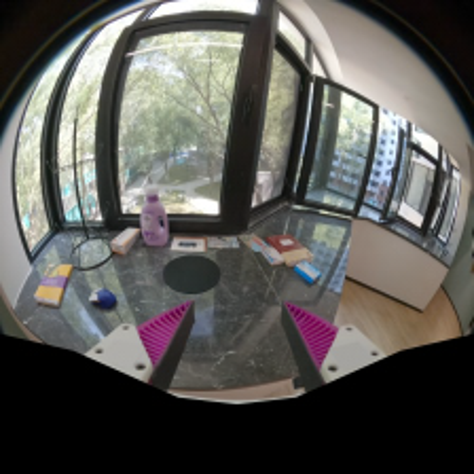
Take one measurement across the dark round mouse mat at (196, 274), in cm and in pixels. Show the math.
Actual size ~ 21.2 cm
Edges: (163, 274), (219, 274)
Size in the image = 219 - 163 = 56 px
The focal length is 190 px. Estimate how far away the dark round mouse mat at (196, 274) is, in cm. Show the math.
Distance from the camera = focal length * actual size / size in the image = 190 * 21.2 / 56 = 71.9 cm
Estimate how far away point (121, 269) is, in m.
0.622
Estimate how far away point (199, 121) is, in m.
0.674
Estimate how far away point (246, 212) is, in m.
0.918
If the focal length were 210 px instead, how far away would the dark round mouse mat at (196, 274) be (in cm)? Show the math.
Distance from the camera = focal length * actual size / size in the image = 210 * 21.2 / 56 = 79.5 cm
